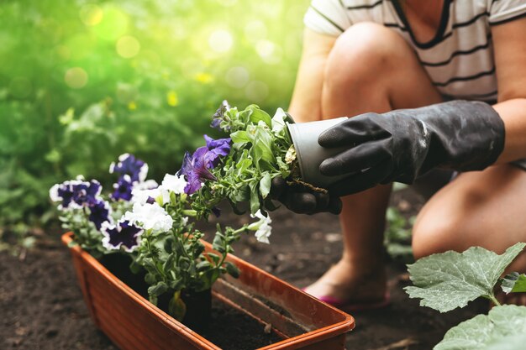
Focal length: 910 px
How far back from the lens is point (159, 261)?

It's 147 centimeters away.

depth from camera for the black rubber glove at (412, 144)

The camera is 137 centimeters from the black rubber glove at (412, 144).

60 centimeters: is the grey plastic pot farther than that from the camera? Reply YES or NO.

YES

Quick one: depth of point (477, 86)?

It's about 169 centimeters away.

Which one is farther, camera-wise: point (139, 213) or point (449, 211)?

point (449, 211)

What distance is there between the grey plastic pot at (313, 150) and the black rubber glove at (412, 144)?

Close to 16 centimeters.

